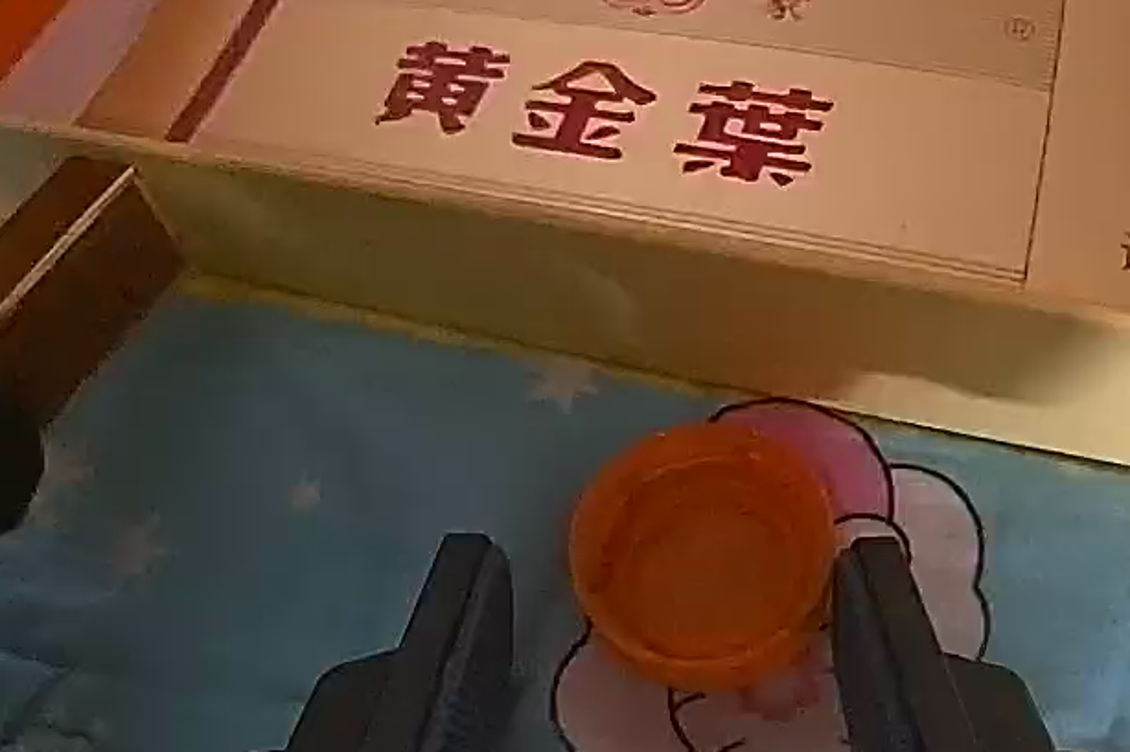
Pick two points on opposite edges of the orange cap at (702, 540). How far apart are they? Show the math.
Real size ≈ 3.0 cm
Edges: (702, 425), (702, 690)
Apparent size = 690 - 425 = 265 px
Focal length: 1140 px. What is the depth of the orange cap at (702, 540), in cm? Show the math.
Depth = focal length × real size / apparent size = 1140 × 3.0 / 265 = 12.9 cm
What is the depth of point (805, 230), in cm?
16.3
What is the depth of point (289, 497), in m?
0.148
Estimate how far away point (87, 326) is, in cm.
12.9
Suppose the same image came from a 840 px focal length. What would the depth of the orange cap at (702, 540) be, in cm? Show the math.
Depth = focal length × real size / apparent size = 840 × 3.0 / 265 = 9.5 cm
